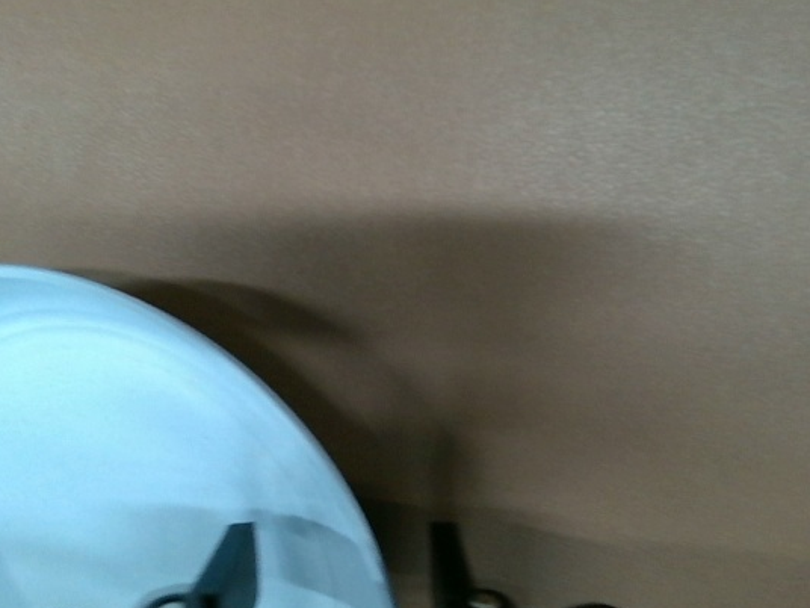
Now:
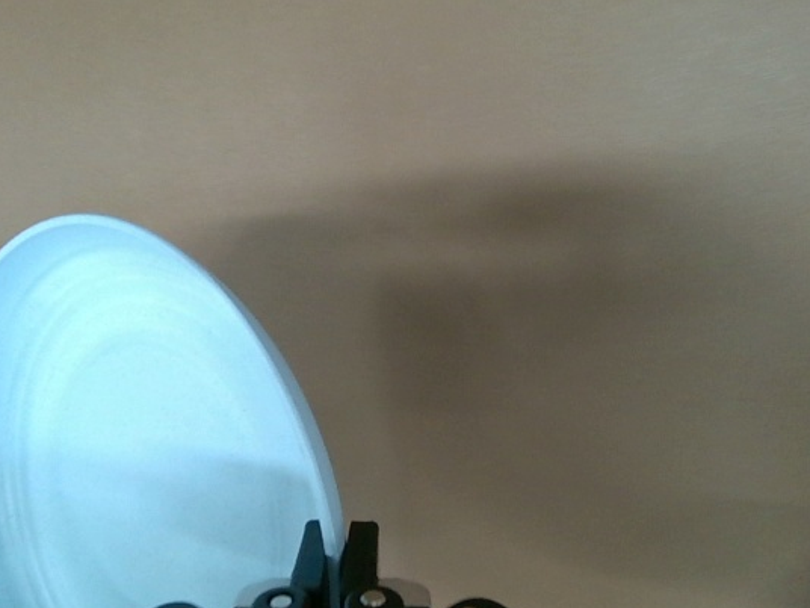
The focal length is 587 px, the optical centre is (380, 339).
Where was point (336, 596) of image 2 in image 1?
on the gripper
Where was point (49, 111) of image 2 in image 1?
out of view
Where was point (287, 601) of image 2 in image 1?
on the gripper
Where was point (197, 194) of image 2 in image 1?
out of view
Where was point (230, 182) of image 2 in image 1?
out of view
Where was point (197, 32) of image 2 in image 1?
out of view
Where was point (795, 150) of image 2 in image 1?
[715, 15]
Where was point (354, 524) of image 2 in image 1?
on the gripper
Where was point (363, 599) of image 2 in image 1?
on the gripper
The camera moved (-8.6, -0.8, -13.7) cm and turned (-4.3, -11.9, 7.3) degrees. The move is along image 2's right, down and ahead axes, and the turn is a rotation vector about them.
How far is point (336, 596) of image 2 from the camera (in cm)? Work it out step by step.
Same point in image 1: it moves with the camera, so can't triangulate
Estimated depth ≈ 13.8 cm
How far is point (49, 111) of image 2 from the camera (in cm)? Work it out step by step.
Same point in image 1: out of view, so can't triangulate
Estimated depth ≈ 38.6 cm
